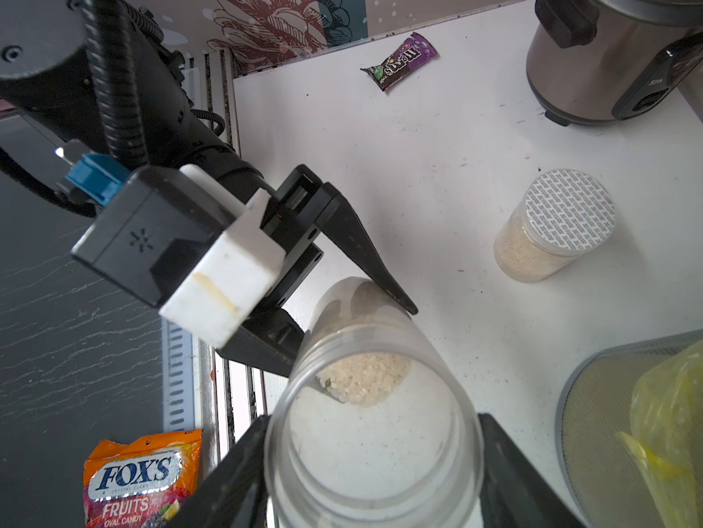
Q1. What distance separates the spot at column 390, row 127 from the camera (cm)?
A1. approximately 48.0 cm

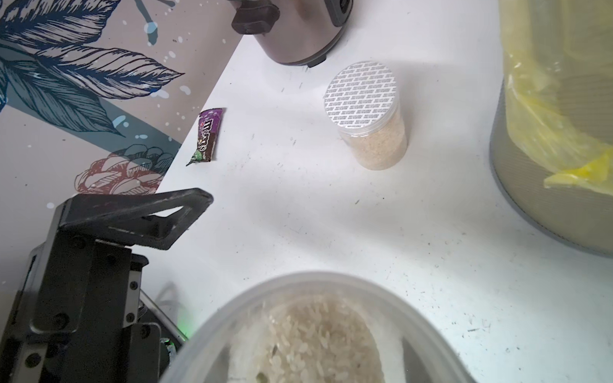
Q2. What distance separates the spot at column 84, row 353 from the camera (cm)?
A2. approximately 14.9 cm

